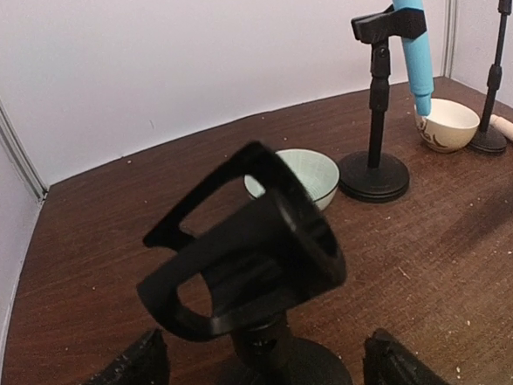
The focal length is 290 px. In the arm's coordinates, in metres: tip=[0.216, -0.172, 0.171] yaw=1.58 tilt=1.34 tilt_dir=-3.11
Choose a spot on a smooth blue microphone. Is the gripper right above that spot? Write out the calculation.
Smooth blue microphone: at (417, 58)
Going straight down, the gripper lands at: (266, 347)
Gap right in the picture ≈ 0.177 m
Gap up in the picture ≈ 0.277 m
Picture right, in the arm's axes = (cos(yaw), sin(yaw)) = (cos(1.58), sin(1.58)) = (-0.009, 1.000)
Picture up, in the arm's axes = (-sin(yaw), cos(yaw)) = (-1.000, -0.009)
Move = gap right × picture right + gap up × picture up = 0.177 × (-0.009, 1.000) + 0.277 × (-1.000, -0.009) = (-0.279, 0.175) m
Goal = tip + move = (0.216, -0.172) + (-0.279, 0.175) = (-0.063, 0.003) m
Distance to move = √((-0.279)² + 0.175²) = 0.329 m
Lined up (within 0.02 m)? 0.329 ≥ 0.02, so no
